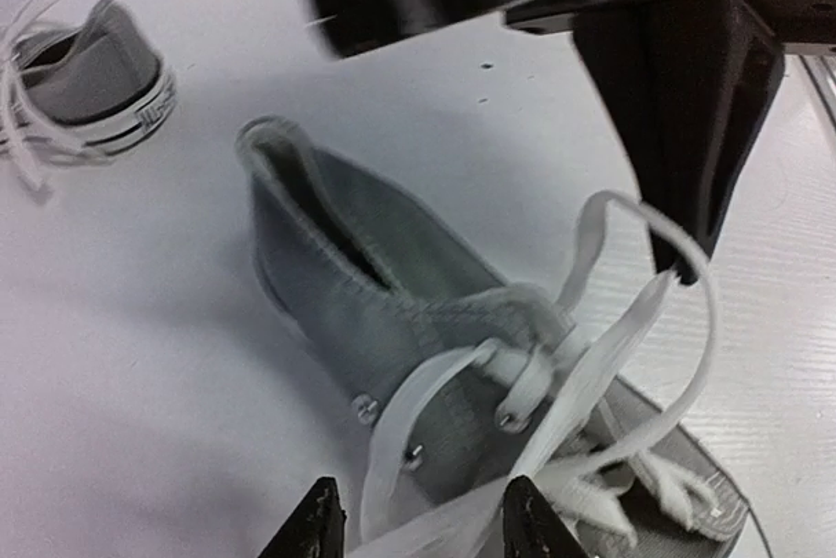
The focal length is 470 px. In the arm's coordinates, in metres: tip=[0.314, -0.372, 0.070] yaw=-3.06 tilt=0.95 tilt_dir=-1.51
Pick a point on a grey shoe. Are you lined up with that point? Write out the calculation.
Grey shoe: pixel (380, 285)
Where the gripper would land, going straight down: (427, 493)
Offset right in the picture ≈ -0.013 m
Offset up in the picture ≈ 0.056 m
Picture right, in the arm's axes = (cos(yaw), sin(yaw)) = (cos(-3.06), sin(-3.06)) = (-0.997, -0.082)
Picture up, in the arm's axes = (-sin(yaw), cos(yaw)) = (0.082, -0.997)
Move = offset right × picture right + offset up × picture up = -0.013 × (-0.997, -0.082) + 0.056 × (0.082, -0.997) = (0.018, -0.055) m
Goal = tip + move = (0.314, -0.372) + (0.018, -0.055) = (0.332, -0.427) m
Length of the move = √(0.018² + (-0.055)²) = 0.058 m
Lined up (within 0.02 m)? 0.058 ≥ 0.02, so no
